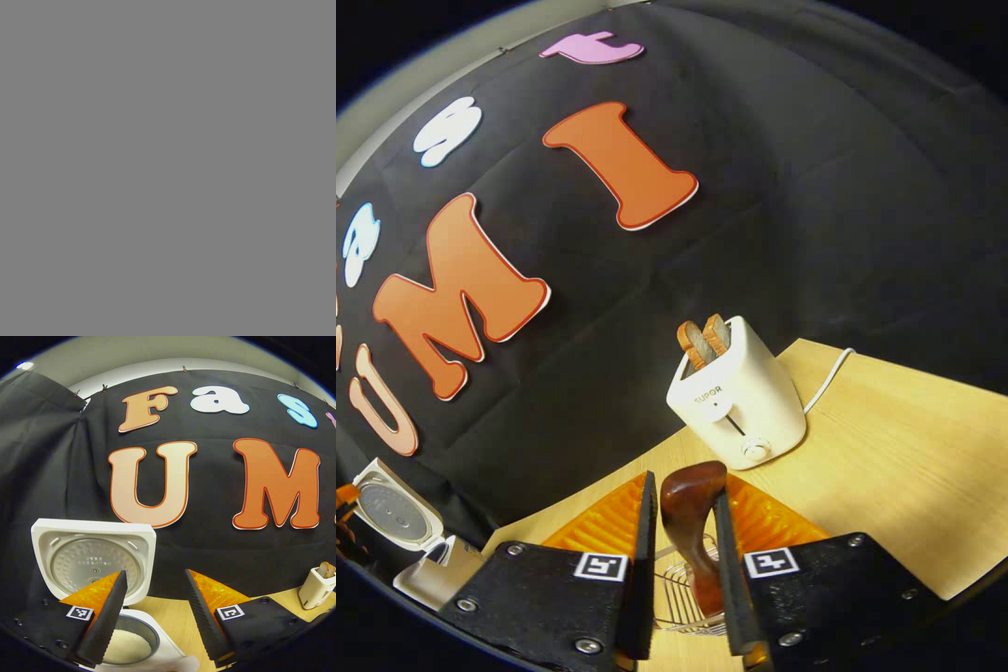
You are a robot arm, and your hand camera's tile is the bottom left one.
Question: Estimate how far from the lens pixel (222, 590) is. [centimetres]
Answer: ~9.5 cm

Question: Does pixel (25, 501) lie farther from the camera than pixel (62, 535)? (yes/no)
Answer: yes

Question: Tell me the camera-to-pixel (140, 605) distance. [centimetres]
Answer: ~47.6 cm

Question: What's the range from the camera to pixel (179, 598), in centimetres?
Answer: ~50.5 cm

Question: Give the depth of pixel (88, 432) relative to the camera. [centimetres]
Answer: ~62.3 cm

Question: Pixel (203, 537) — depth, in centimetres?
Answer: ~43.2 cm

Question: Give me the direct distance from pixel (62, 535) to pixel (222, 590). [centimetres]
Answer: ~25.0 cm

